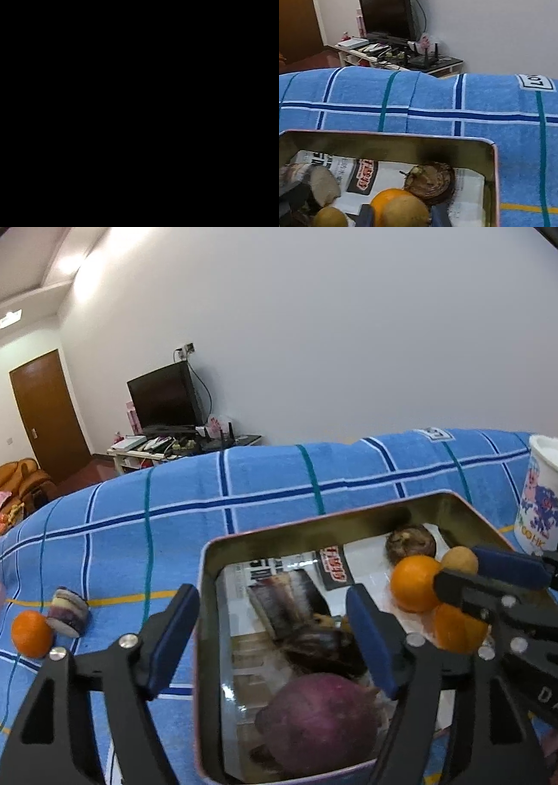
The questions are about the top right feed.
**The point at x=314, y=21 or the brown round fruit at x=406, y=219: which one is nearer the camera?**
The brown round fruit at x=406, y=219.

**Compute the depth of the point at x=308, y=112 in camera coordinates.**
264 mm.

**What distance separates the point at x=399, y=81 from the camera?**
252 mm.

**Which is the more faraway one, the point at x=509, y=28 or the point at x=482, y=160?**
The point at x=509, y=28.

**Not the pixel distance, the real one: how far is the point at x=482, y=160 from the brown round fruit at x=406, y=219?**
94 mm.

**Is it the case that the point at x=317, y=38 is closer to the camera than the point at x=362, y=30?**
No.

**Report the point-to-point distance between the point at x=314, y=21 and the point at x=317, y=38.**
348 mm.

